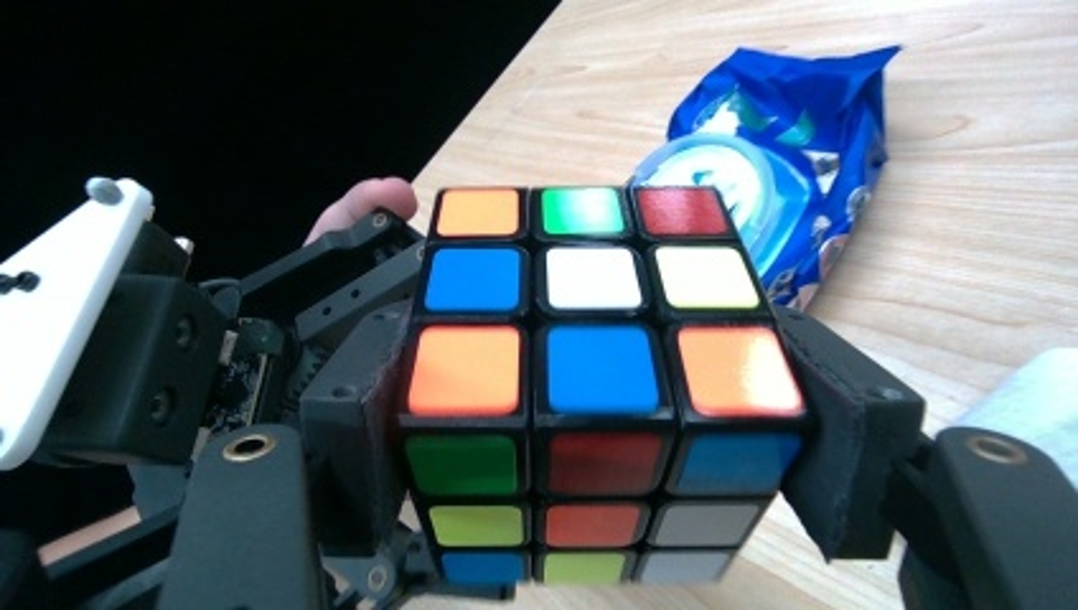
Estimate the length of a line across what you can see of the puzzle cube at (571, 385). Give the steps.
True size ≈ 5.7 cm
Edges: (402, 385), (797, 385)
Apparent size = 797 − 402 = 395 px
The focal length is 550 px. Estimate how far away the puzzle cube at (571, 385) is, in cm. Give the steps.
Distance = focal length × true size ÷ apparent size = 550 × 5.7 ÷ 395 = 7.9 cm
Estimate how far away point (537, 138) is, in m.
0.447
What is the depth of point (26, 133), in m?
0.661
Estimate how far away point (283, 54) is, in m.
0.856
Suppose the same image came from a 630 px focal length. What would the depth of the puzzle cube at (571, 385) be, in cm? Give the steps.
Distance = focal length × true size ÷ apparent size = 630 × 5.7 ÷ 395 = 9.1 cm
